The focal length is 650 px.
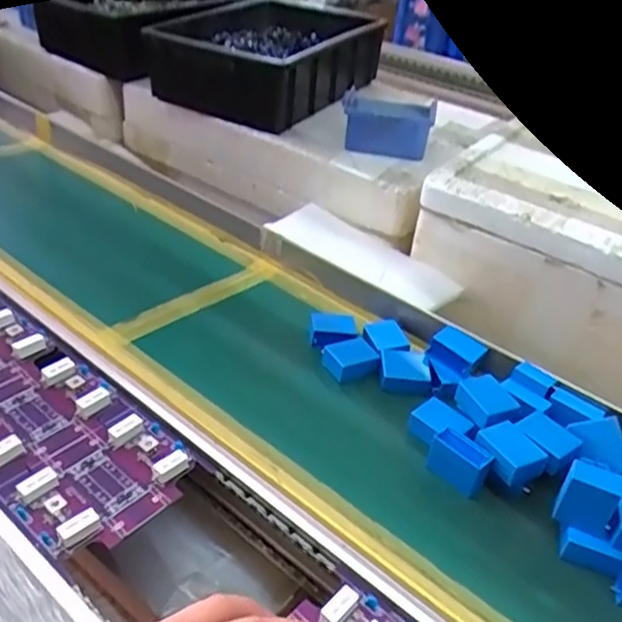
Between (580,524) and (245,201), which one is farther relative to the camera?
(245,201)

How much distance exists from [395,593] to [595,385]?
340 mm

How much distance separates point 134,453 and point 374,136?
0.42 m

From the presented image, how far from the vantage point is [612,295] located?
21.71 inches

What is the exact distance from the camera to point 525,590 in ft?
1.32

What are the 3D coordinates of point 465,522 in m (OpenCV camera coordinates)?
(0.097, 0.133, 0.410)

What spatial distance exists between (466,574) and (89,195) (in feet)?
2.59

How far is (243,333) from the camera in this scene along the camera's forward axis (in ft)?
1.79

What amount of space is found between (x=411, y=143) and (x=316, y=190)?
11.4cm

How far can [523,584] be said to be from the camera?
15.86 inches

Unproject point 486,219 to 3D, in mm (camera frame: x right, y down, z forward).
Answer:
(160, -83, 592)

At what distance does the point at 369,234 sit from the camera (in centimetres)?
69.1

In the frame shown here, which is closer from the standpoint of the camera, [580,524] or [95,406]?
[580,524]

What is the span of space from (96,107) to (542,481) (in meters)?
0.76

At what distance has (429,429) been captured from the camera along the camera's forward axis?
422 millimetres

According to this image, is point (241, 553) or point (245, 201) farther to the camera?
point (245, 201)

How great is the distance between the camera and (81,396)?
0.46 meters

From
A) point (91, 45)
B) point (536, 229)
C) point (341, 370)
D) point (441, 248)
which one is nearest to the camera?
point (341, 370)

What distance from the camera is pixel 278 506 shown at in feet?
1.32

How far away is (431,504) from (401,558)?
60mm

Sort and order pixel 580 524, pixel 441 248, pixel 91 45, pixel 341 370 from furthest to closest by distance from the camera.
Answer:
pixel 91 45
pixel 441 248
pixel 341 370
pixel 580 524

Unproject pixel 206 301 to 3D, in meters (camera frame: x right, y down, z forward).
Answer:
(-0.091, -0.009, 0.563)

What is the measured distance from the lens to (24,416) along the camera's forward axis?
1.480ft
